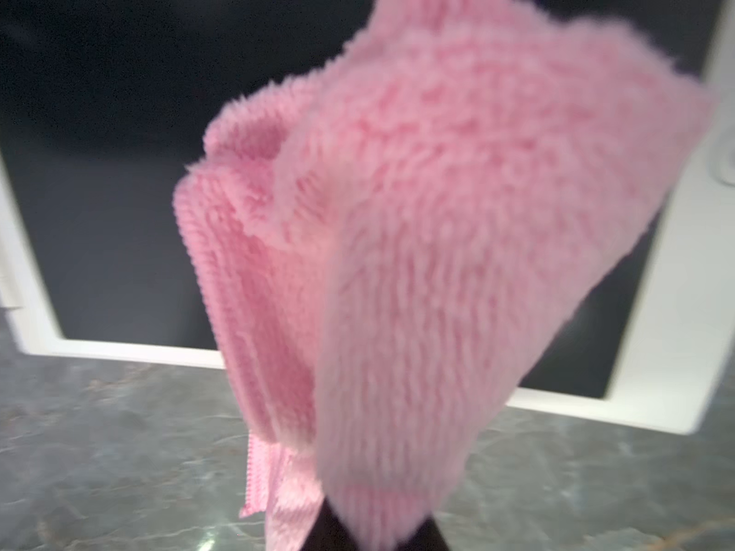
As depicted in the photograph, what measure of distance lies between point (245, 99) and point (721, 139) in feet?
0.41

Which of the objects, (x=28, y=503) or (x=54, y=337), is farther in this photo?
(x=28, y=503)

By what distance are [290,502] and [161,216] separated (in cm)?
10.3

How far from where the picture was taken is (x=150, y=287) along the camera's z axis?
11.5 centimetres

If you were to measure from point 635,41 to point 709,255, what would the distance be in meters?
0.06

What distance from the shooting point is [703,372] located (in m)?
0.10

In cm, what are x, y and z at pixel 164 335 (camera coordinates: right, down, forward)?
(-7.9, 2.2, 12.1)

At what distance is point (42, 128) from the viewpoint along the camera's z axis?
0.330 ft

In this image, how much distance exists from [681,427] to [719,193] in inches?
2.83

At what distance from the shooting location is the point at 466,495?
0.413 ft

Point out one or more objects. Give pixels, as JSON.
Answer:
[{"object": "fluffy pink cloth", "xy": [404, 239]}]

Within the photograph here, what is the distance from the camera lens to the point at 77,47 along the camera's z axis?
0.09 metres

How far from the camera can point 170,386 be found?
0.13 metres

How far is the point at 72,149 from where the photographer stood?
0.333 feet

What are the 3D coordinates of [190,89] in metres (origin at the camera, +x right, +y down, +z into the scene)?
(-0.052, -0.051, 0.089)

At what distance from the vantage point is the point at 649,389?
0.10 m

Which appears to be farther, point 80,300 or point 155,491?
point 155,491

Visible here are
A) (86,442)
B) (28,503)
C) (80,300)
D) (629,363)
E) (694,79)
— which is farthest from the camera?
(28,503)
